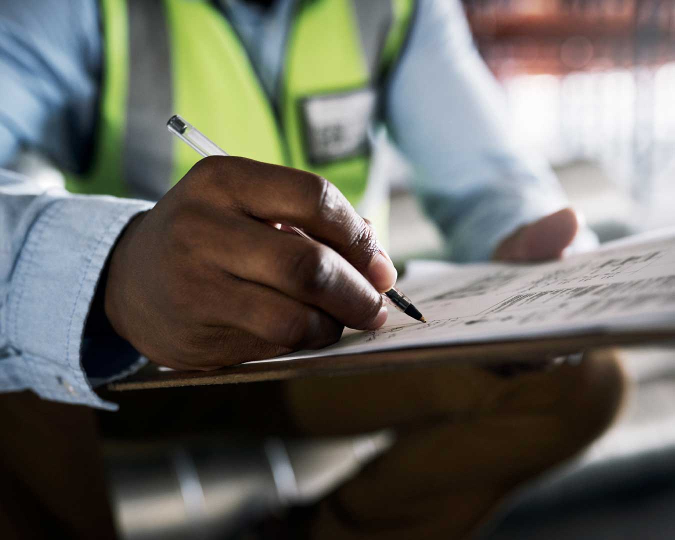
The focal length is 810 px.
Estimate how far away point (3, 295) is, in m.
0.356
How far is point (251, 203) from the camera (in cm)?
29.1
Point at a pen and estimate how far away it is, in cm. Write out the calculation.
Location: (217, 150)
Edges: (169, 120), (426, 320)
Size in pixels = sqrt((426 - 169)^2 + (320 - 120)^2) = 326 px
True size: about 13.2 cm
Depth = focal length * true size / size in pixels = 810 * 13.2 / 326 = 32.8 cm
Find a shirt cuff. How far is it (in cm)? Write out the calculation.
Location: (61, 295)
Edges: (40, 396), (85, 196)
Size in pixels = sqrt((85 - 40)^2 + (396 - 196)^2) = 205 px
True size: about 8.7 cm
Depth = focal length * true size / size in pixels = 810 * 8.7 / 205 = 34.4 cm
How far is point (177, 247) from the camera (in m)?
0.291
